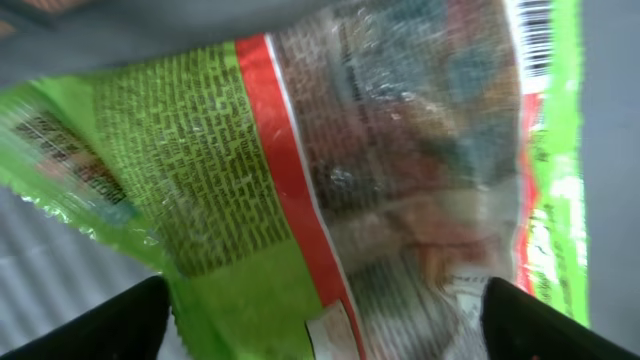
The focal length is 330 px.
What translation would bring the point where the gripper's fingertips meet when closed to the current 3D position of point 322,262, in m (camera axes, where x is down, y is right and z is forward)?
(-0.009, 0.001, 0.002)

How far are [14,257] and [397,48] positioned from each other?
16.2 cm

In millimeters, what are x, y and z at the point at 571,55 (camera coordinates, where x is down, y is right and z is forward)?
(-43, 85, 109)

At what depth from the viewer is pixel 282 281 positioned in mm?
95

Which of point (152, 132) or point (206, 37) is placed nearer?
point (152, 132)

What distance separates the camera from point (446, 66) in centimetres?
10.2

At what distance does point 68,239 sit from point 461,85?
0.509 feet

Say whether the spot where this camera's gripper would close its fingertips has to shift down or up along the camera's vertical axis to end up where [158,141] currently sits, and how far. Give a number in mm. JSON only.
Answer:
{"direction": "up", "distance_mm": 44}

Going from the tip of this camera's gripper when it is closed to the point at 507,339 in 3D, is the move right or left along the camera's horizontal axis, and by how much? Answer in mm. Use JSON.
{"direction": "right", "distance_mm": 45}

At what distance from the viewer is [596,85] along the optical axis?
11.5 cm

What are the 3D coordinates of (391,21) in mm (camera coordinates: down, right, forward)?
(-50, 22, 101)

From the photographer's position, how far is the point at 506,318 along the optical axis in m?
0.077

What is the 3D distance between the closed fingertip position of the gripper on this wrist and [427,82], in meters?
0.074

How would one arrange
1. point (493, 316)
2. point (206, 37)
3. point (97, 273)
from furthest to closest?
1. point (97, 273)
2. point (206, 37)
3. point (493, 316)

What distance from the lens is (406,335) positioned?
0.331 ft

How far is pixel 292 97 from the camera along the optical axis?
0.092 metres

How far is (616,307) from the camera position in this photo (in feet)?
0.434

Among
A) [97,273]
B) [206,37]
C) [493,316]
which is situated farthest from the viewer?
[97,273]

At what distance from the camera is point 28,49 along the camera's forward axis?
9.8 cm

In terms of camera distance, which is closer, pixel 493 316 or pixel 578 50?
pixel 493 316

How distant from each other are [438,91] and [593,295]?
10.9cm

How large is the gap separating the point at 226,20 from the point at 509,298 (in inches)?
4.48

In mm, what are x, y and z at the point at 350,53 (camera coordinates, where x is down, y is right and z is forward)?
(-38, 9, 97)

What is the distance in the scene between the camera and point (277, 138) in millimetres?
90

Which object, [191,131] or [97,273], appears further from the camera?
[97,273]

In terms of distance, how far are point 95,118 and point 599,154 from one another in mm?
168

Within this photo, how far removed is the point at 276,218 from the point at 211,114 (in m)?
0.033
